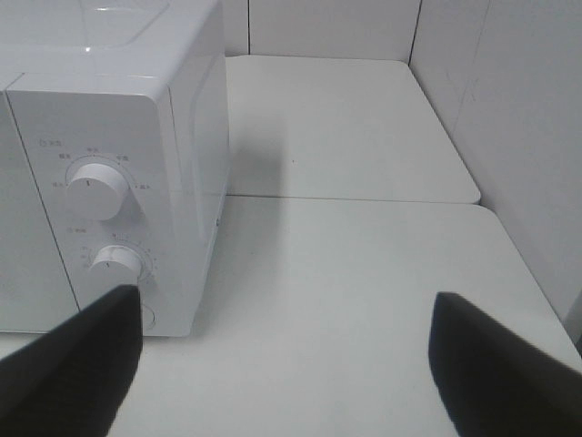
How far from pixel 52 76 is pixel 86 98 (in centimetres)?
4.0

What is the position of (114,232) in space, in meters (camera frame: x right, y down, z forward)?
(-0.134, 0.023, 0.345)

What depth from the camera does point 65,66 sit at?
12.38 inches

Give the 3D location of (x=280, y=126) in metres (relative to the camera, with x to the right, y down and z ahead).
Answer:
(-0.019, -0.133, 0.792)

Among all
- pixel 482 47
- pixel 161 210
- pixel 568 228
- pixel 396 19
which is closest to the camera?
pixel 161 210

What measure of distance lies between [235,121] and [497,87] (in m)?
0.419

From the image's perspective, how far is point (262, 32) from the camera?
102.7cm

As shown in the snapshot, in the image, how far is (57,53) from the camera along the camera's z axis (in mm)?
336

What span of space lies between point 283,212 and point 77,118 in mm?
335

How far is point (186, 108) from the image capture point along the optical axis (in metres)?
0.373

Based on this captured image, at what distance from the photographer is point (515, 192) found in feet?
1.826

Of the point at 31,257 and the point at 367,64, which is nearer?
the point at 31,257

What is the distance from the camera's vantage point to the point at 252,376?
0.402m

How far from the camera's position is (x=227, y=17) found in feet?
3.307

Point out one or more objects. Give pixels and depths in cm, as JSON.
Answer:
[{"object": "white wall", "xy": [536, 137], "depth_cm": 51.5}]

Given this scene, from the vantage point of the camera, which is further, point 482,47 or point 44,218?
point 482,47

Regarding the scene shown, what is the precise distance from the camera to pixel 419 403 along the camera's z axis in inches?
15.18

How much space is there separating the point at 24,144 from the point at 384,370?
337 millimetres
